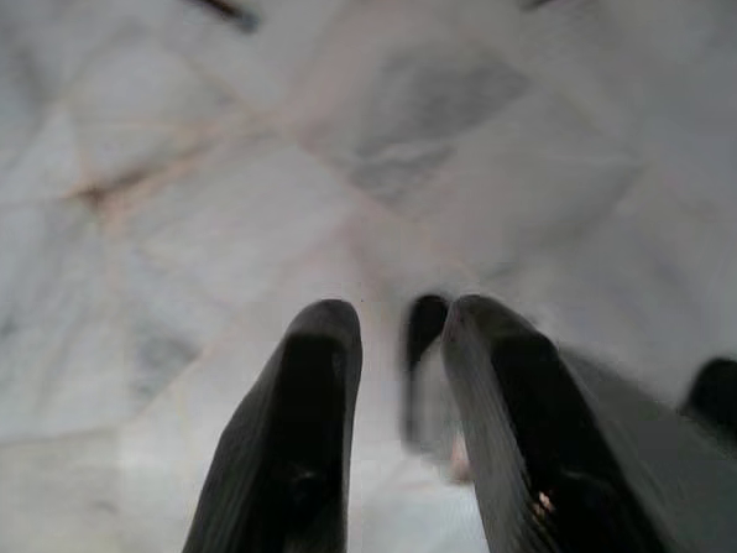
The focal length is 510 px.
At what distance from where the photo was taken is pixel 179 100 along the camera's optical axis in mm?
716

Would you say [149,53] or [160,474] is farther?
[149,53]

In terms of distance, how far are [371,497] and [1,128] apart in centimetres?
78.4

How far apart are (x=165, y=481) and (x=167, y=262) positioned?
279mm

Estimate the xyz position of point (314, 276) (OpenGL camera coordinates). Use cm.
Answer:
(-6.8, 0.0, -63.5)

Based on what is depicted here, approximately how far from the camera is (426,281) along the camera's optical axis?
24.71 inches

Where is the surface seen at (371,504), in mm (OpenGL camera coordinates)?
(4, -282, -617)

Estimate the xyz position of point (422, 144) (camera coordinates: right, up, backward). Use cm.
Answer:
(6.9, 16.9, -64.5)

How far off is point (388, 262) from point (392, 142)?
0.508ft

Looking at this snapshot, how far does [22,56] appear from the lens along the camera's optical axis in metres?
0.805

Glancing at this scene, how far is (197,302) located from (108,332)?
125 mm

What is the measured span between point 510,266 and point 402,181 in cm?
17.2

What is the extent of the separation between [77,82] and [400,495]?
77.6cm

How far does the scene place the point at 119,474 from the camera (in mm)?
634

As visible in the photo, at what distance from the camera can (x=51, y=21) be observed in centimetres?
80.9

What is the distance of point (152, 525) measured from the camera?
2.063ft

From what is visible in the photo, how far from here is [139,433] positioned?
0.636 m

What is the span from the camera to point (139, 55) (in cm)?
76.9

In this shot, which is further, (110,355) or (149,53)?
(149,53)

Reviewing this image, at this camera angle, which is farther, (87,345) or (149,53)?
(149,53)

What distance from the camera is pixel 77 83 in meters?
0.780
